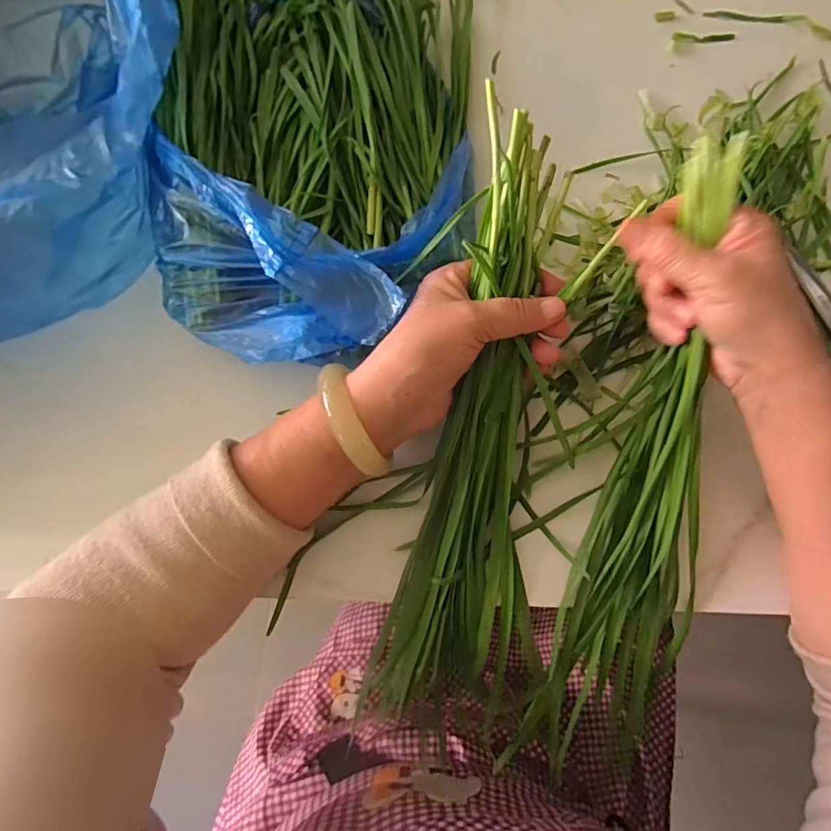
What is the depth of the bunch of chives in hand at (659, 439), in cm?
29.8
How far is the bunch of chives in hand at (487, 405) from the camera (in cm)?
29.6
